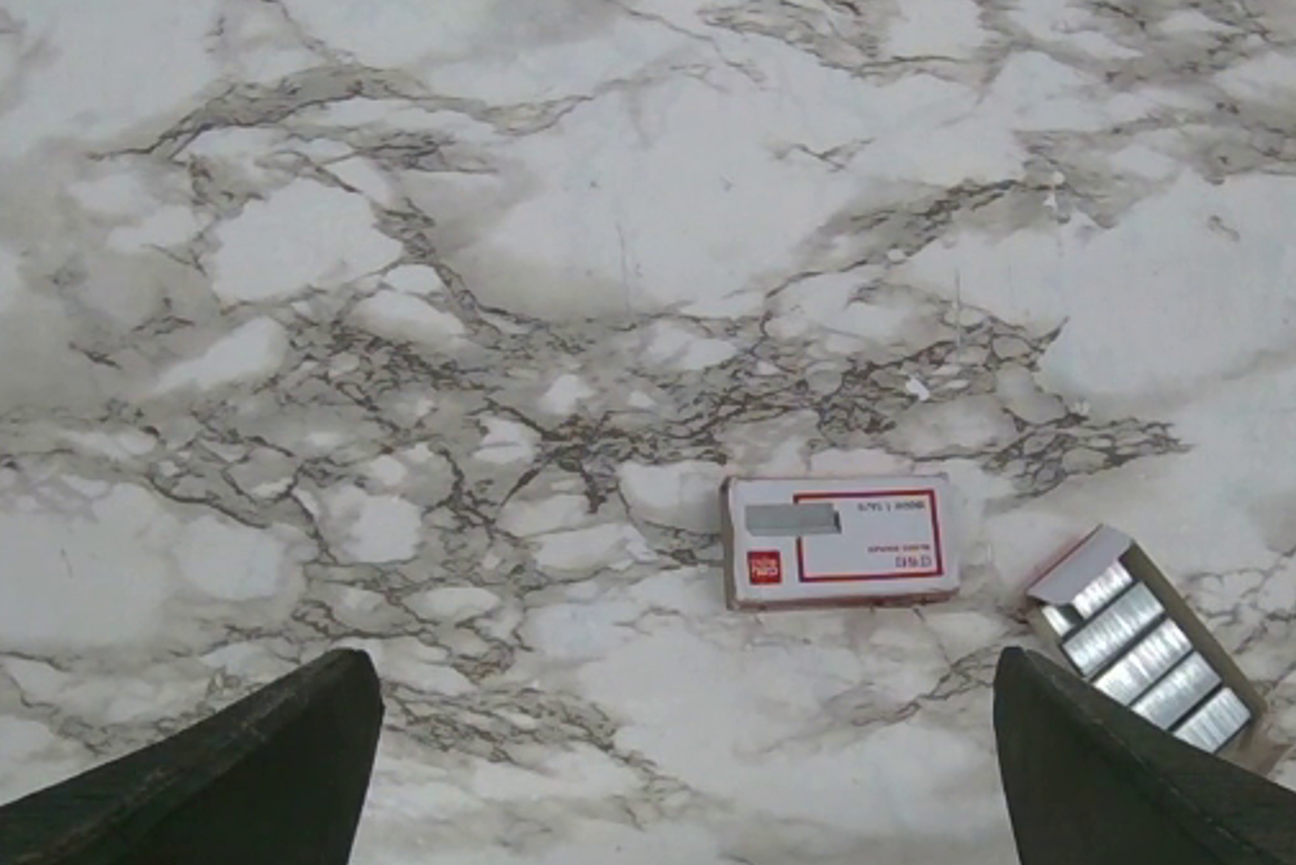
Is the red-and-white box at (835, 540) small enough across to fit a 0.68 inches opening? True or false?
False
